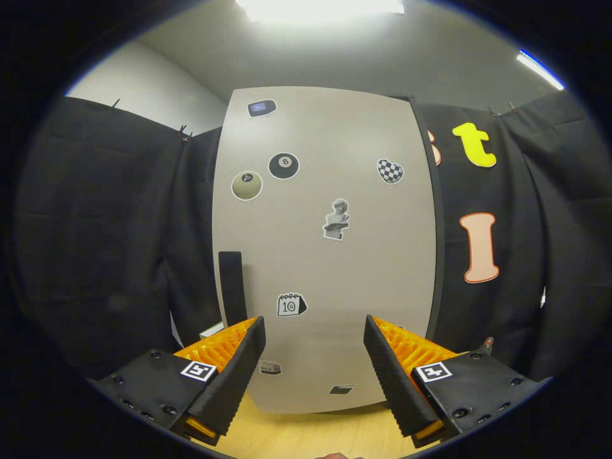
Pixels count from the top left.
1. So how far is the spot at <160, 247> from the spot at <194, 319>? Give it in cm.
approx. 38.8 cm
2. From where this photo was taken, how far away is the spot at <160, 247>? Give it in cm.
approx. 76.4 cm
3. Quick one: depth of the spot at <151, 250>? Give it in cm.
approx. 73.2 cm
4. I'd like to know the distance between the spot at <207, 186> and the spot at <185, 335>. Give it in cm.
approx. 75.0 cm
